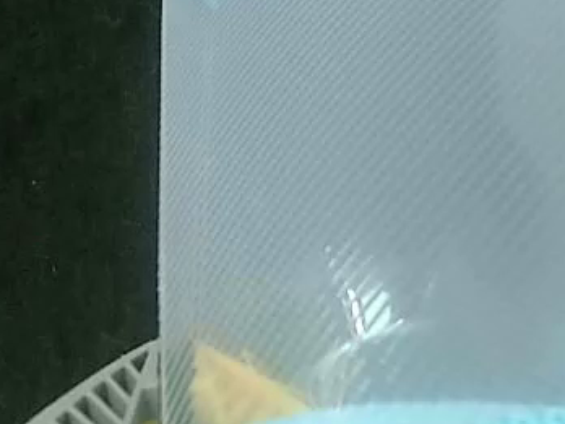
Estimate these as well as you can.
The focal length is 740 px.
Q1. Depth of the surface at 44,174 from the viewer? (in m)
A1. about 0.214 m

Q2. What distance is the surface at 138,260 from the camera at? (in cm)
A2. about 21.2 cm

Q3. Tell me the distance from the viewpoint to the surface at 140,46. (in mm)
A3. about 225 mm

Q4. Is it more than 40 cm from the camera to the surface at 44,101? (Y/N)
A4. N

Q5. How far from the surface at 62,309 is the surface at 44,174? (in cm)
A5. about 4.0 cm

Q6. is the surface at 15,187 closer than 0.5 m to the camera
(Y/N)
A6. Y

